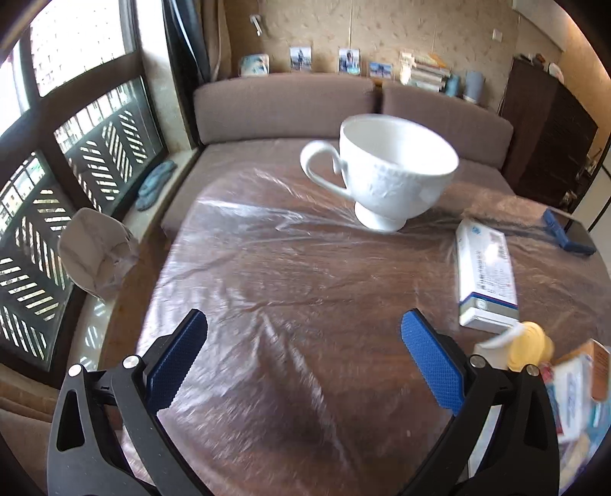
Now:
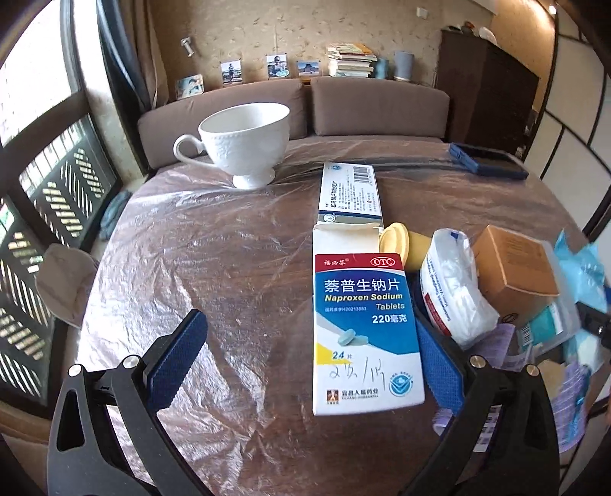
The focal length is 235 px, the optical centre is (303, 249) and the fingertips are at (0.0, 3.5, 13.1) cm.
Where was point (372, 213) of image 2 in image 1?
[511, 301]
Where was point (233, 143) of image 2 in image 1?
[404, 185]
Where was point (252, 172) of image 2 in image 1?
[395, 216]
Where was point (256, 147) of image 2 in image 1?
[417, 194]
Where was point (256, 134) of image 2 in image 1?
[429, 181]
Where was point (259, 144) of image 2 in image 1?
[421, 191]
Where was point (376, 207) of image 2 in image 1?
[513, 293]
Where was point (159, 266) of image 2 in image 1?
[263, 325]
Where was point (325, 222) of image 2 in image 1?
[479, 309]
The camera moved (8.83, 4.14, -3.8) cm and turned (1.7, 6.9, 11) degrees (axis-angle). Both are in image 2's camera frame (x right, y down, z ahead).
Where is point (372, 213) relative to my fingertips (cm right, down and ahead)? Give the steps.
Match in image 1: (511, 301)
Lens distortion: too large to triangulate
Depth by eye ≈ 17.4 cm
Right of the camera ≈ 5.3 cm
Down from the camera ≈ -2.8 cm
From the fingertips = (right, down, depth) - fingertips = (5.3, -2.8, 17.4) - (0.0, 3.5, 13.1) = (5.3, -6.3, 4.3) cm
Would closing now pinch that exact spot? no
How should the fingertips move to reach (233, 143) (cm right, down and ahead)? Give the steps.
Match in image 1: (404, 185)
Lens distortion: too large to triangulate
Depth by eye ≈ 16.5 cm
Right of the camera ≈ -5.4 cm
Down from the camera ≈ -8.3 cm
From the fingertips = (right, down, depth) - fingertips = (-5.4, -8.3, 16.5) - (0.0, 3.5, 13.1) = (-5.4, -11.8, 3.4) cm
Would closing now pinch that exact spot? no
